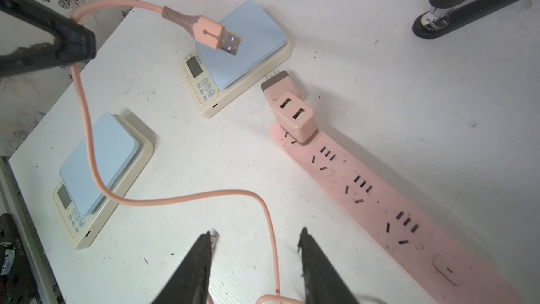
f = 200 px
Measured from the fingertips, the pink plug adapter at <295, 114> is 12.8 centimetres away.
The fingertips would draw even with the pink power strip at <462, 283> after a forward move of 2.6 centimetres.
Per the wrist feed, pointing the jaws at the pink power strip needs a move down.
Measured against the claw, the pink power strip lies right.
